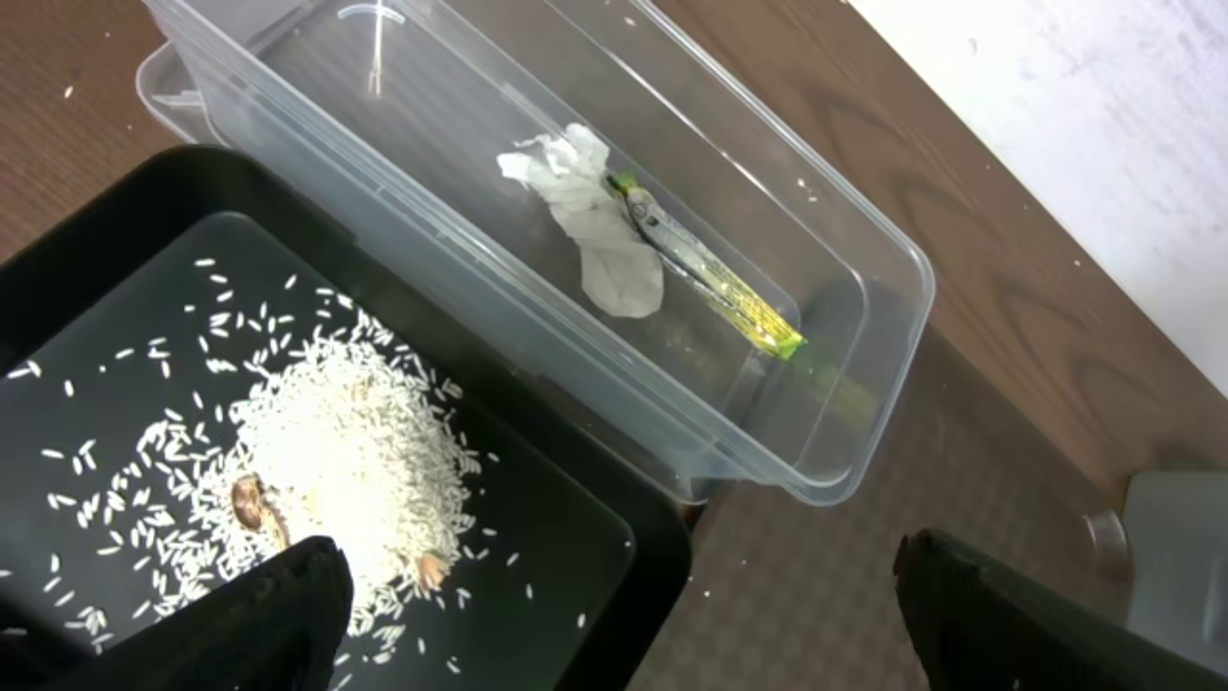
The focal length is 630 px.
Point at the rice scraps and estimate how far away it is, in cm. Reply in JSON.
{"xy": [329, 442], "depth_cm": 26.6}
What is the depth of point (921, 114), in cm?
47.0
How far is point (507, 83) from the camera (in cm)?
33.9
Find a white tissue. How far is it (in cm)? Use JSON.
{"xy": [597, 212], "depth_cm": 29.7}
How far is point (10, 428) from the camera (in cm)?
22.9
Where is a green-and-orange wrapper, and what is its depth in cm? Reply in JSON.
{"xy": [720, 298], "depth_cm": 31.6}
